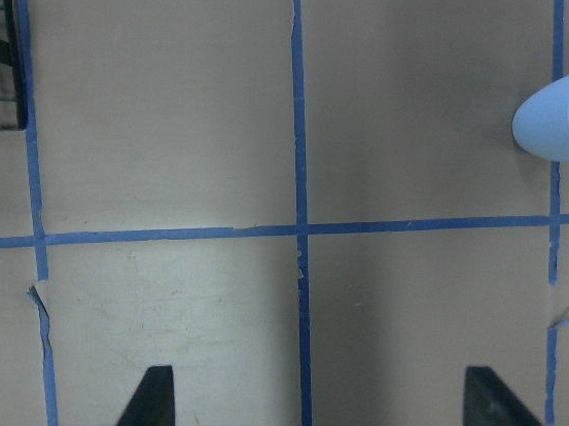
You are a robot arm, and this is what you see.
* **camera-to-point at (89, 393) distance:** 44.8 centimetres.
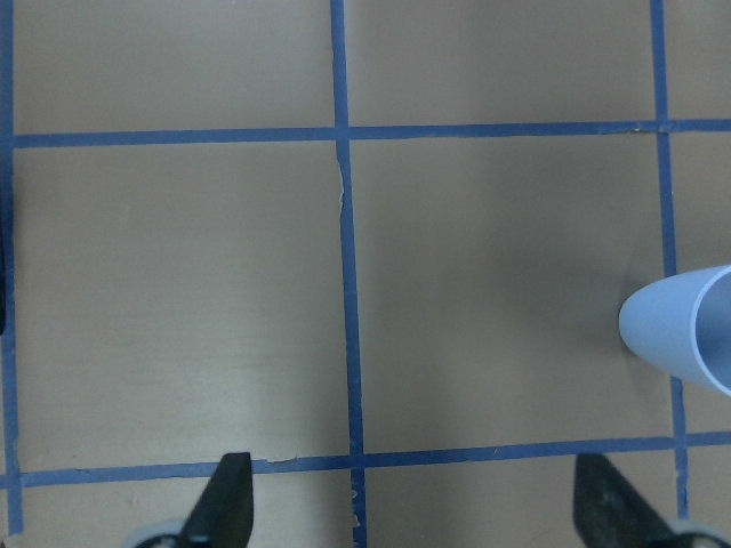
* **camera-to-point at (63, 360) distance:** 37.2 centimetres.
